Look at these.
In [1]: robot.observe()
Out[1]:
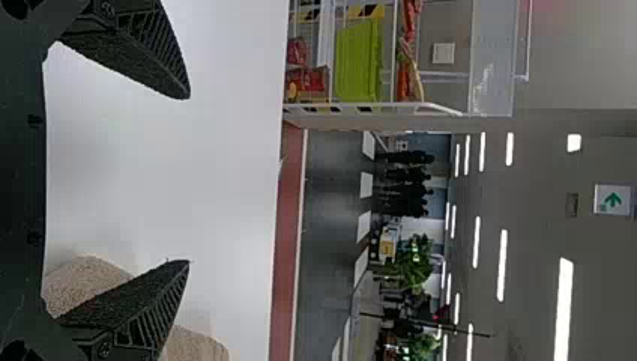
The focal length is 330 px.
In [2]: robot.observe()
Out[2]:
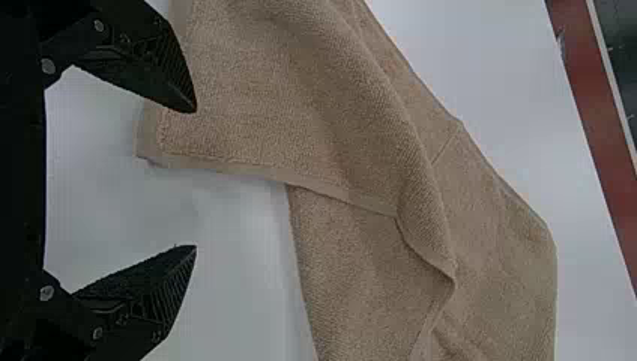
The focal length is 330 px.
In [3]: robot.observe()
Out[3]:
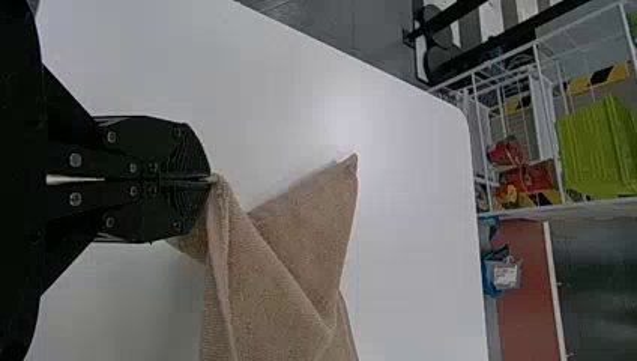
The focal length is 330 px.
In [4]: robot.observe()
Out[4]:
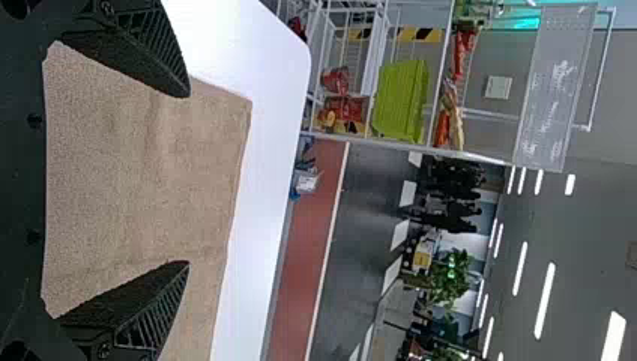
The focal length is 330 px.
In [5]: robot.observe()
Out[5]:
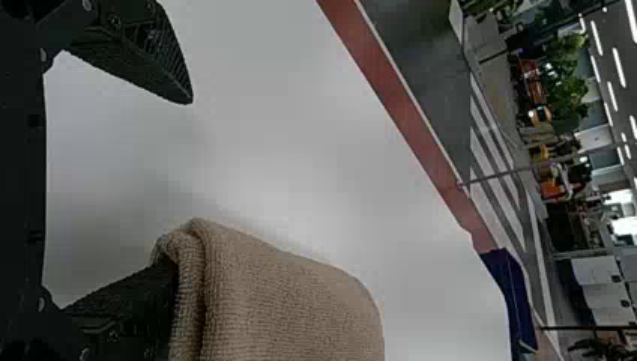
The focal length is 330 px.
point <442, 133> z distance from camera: 12 feet.
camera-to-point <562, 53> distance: 27 feet.
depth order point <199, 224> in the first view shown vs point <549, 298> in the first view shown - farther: Point <549, 298> in the first view shown.
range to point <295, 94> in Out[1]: 5 feet.
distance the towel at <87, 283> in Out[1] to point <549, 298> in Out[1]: 16 feet.
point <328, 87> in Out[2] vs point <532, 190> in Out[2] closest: Point <328, 87> in Out[2].
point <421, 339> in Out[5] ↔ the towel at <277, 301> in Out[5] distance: 1 foot.
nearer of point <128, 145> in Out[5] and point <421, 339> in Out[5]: Point <128, 145> in Out[5].
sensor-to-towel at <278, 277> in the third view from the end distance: 1 foot.
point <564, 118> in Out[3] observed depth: 4 feet.
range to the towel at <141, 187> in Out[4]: 1 foot.
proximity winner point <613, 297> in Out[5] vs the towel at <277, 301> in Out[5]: The towel at <277, 301> in Out[5].
